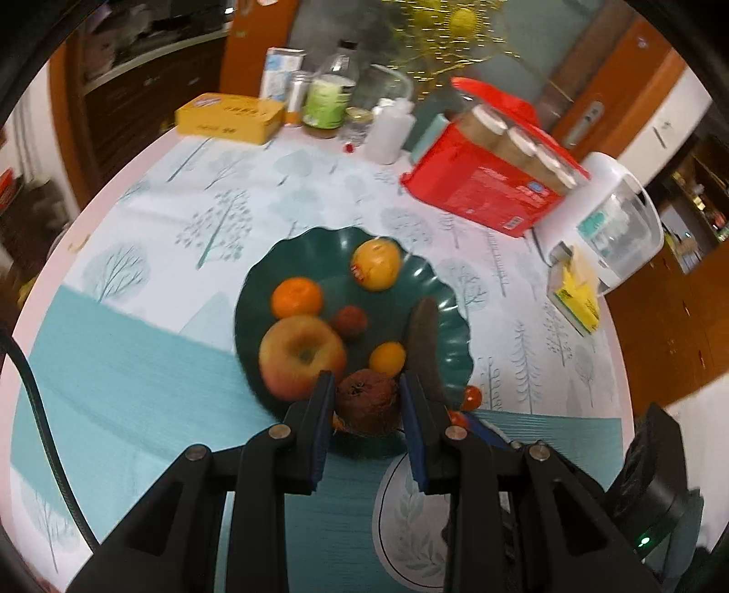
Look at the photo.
As far as I can tell, pixel (533, 216) is 442 mm from the camera.
Of pixel (462, 205) and pixel (355, 260), the one sitting further away is pixel (462, 205).
From the camera's viewpoint, the farther of pixel (557, 245) and pixel (484, 449) is pixel (557, 245).
In camera coordinates, pixel (473, 165) has a depth of 353 mm.
The camera sees pixel (309, 421) at a depth of 83 mm.
